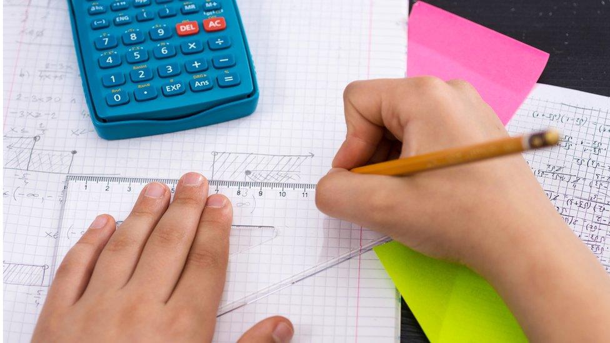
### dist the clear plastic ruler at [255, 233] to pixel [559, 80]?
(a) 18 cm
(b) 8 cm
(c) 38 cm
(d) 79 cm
a

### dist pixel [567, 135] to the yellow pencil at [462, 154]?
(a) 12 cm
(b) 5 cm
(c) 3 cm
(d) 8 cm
a

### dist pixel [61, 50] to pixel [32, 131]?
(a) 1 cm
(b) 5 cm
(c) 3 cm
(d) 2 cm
b

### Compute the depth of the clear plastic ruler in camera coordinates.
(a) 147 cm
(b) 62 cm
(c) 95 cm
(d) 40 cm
d

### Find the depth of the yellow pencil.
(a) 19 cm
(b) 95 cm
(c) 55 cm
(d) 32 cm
d

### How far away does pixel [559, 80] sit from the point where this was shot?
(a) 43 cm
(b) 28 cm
a

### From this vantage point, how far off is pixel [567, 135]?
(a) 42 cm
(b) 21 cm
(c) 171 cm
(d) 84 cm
a

